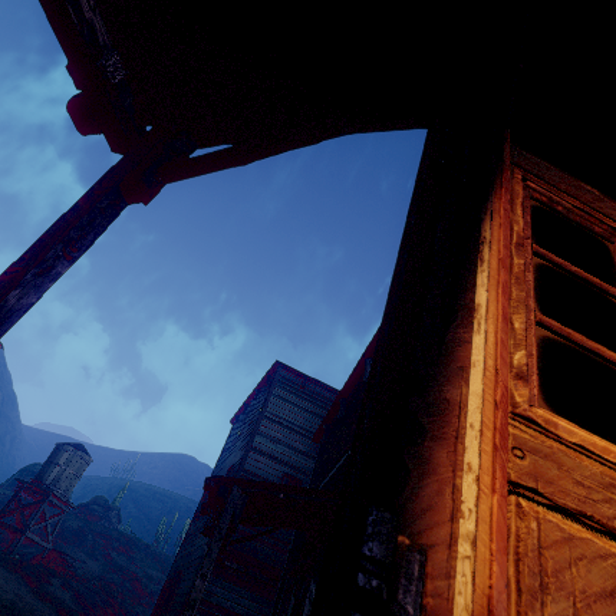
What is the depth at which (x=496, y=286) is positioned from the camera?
4.09 feet

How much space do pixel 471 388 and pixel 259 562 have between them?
1646 centimetres

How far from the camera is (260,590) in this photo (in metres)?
15.7

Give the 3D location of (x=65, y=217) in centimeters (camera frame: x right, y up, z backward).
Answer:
(-121, 46, -226)

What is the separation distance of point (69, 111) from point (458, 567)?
306 cm

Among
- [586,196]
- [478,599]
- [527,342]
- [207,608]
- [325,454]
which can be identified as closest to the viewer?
[478,599]

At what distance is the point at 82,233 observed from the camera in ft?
7.33

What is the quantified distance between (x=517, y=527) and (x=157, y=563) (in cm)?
5126

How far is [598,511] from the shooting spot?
1045mm

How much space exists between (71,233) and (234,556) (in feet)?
45.4

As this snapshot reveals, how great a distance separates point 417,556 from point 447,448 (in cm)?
23

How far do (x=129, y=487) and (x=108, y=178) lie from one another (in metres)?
88.8

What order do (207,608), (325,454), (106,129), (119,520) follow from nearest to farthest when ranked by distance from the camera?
(106,129)
(325,454)
(207,608)
(119,520)

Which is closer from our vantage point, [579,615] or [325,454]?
[579,615]

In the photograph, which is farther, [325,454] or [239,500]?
[325,454]

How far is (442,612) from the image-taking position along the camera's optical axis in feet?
2.69

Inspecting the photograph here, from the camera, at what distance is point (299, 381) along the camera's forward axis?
19.9 meters

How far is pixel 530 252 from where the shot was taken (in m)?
1.49

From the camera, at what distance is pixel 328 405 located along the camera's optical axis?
1985 cm

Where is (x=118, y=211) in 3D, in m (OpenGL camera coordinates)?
(-1.02, 0.53, -2.44)

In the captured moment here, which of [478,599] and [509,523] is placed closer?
[478,599]

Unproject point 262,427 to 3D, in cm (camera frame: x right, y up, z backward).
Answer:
(-177, -454, -1834)

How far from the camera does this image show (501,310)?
120 centimetres
